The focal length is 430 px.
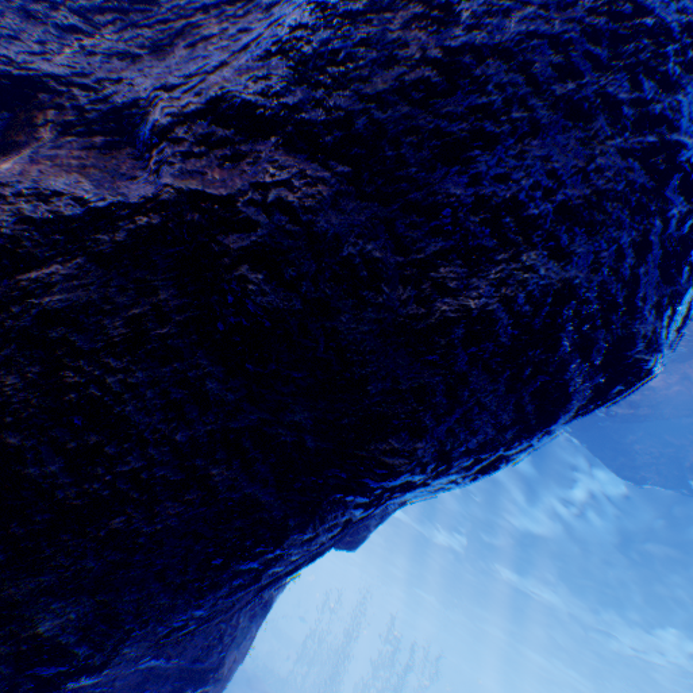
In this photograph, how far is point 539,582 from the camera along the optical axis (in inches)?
933

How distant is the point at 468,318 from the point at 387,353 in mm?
351

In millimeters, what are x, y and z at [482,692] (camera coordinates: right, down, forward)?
(24372, 62198, 78613)

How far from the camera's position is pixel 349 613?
61.0 m

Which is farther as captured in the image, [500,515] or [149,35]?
[500,515]

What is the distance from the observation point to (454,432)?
73.5 inches

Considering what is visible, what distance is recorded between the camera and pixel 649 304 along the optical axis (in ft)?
6.20

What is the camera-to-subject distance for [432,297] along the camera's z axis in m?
1.76

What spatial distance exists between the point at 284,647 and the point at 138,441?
49109mm

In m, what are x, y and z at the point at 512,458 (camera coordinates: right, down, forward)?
(0.81, 0.55, 2.15)

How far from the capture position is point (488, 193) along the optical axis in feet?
5.77

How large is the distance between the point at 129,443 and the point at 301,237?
3.37ft

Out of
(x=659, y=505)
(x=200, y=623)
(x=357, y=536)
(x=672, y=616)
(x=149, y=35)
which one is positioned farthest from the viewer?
(x=672, y=616)

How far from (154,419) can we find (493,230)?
5.05ft

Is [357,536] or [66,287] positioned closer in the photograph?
[66,287]

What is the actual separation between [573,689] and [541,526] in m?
32.1

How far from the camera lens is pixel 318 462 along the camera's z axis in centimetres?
185

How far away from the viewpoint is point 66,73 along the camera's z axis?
206cm

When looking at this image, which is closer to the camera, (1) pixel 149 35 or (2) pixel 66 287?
(2) pixel 66 287

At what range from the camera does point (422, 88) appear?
1.71 m

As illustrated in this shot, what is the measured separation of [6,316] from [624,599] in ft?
83.3

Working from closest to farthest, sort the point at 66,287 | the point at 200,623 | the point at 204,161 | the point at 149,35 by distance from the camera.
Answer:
the point at 66,287 < the point at 204,161 < the point at 200,623 < the point at 149,35

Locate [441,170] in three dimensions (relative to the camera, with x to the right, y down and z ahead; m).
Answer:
(0.38, -0.71, 1.76)
